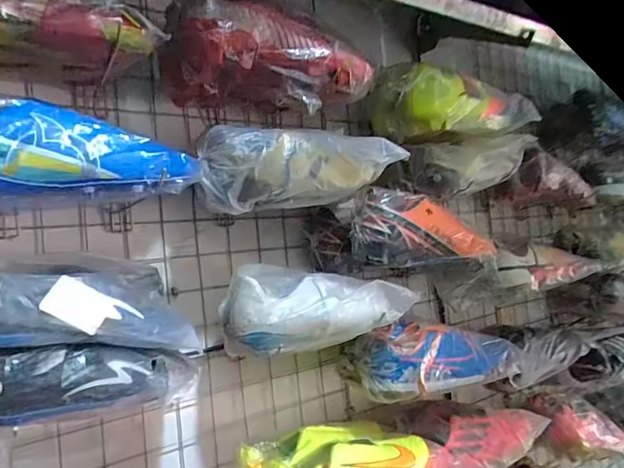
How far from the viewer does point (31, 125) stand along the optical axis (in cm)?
43.4

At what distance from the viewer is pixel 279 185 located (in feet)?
1.842

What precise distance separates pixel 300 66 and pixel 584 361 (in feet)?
2.621

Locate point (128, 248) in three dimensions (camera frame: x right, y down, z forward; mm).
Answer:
(-252, 20, 622)

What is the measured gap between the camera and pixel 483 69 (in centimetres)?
100.2

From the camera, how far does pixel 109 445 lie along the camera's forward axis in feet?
1.932

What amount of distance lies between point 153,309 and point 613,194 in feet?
3.238

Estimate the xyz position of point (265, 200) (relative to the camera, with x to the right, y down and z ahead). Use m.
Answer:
(-0.058, -0.042, 0.559)

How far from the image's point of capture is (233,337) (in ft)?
1.871

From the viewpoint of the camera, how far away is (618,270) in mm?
976

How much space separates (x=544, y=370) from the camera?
2.725 feet

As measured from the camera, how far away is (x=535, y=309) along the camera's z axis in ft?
3.568

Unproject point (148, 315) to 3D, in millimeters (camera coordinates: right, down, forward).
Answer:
(-174, 86, 482)

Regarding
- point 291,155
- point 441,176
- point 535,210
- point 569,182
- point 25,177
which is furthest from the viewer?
point 535,210

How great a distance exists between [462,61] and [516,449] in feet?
2.507

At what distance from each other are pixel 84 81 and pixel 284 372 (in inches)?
20.13

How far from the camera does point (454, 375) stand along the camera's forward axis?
0.672m

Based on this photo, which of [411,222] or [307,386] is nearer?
[411,222]

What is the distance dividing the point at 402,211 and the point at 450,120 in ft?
0.518

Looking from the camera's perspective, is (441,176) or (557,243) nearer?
(441,176)

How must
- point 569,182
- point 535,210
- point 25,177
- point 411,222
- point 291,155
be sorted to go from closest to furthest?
point 25,177 < point 291,155 < point 411,222 < point 569,182 < point 535,210

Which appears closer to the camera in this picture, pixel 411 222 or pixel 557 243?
pixel 411 222

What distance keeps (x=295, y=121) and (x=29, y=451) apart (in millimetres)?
590
